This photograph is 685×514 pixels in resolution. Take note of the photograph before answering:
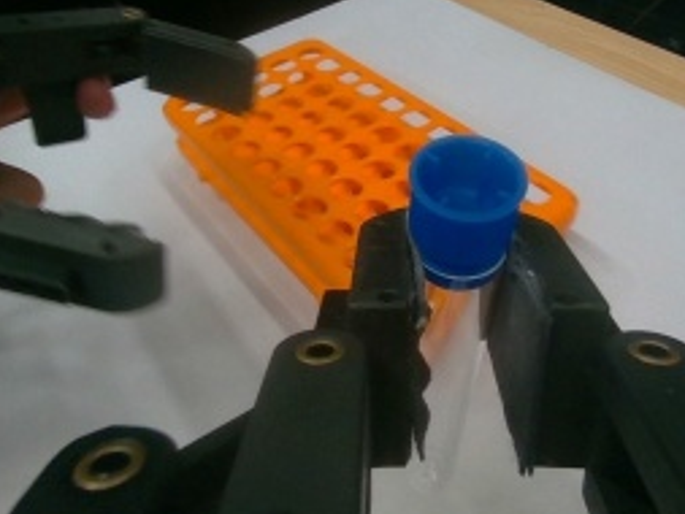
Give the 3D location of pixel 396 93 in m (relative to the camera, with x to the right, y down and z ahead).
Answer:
(0.034, -0.102, 0.359)

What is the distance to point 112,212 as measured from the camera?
390 mm

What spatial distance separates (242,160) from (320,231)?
77 millimetres

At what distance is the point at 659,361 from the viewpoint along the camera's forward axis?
6.3 centimetres

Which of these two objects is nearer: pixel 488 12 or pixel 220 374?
pixel 220 374

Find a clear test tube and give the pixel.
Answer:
(458, 312)

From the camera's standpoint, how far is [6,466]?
0.279m

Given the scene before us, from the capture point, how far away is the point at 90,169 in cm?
42.4

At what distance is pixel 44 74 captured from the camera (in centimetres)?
19.5

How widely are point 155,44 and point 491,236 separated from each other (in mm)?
171

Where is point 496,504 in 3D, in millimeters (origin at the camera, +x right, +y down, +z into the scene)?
(62, 100, 236)

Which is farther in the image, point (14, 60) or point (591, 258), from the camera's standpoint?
point (591, 258)

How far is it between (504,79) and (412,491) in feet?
1.060

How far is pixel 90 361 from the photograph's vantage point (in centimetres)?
31.2

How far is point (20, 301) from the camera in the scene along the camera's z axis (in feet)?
1.137

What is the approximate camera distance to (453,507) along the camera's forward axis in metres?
0.238

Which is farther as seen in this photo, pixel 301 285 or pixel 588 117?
pixel 588 117
